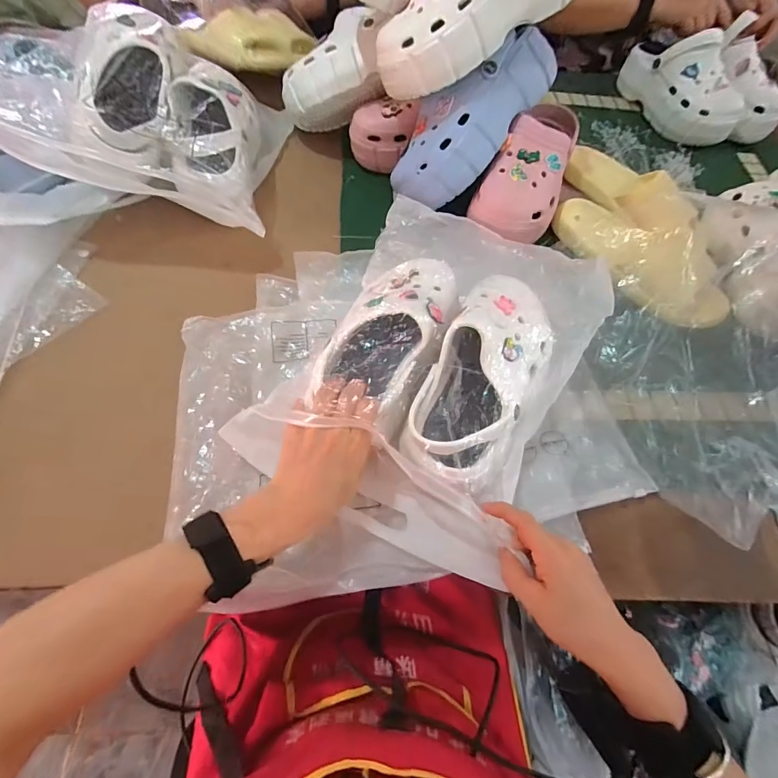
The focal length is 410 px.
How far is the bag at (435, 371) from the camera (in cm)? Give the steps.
Endpoints: (470, 219), (350, 523)
True span: about 34.3 cm
Span in pixels = sqrt((470 - 350)^2 + (523 - 219)^2) = 327 px
Depth = focal length * true span / span in pixels = 410 * 34.3 / 327 = 43.0 cm
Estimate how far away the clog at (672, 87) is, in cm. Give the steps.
Endpoints: (619, 94), (740, 94)
True span: about 22.6 cm
Span in pixels = 740 - 619 = 121 px
Depth = focal length * true span / span in pixels = 410 * 22.6 / 121 = 76.6 cm
